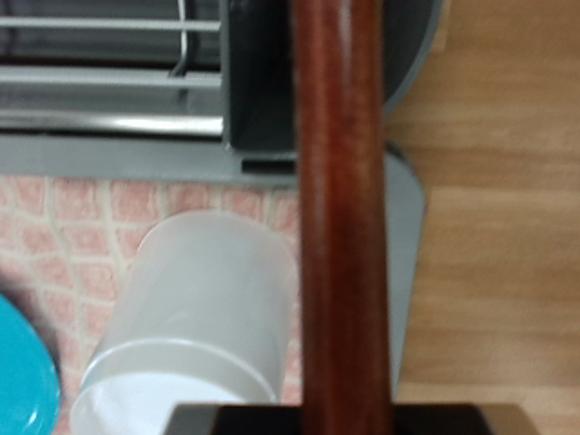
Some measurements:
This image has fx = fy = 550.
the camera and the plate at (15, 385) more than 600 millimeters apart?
no

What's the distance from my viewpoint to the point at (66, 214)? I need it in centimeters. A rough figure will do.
23 centimeters

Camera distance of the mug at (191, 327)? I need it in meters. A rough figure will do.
0.17 meters

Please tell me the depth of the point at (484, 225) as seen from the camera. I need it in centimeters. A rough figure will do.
34 centimeters

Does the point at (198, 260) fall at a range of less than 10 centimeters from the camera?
no

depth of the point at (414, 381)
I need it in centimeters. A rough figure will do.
41 centimeters

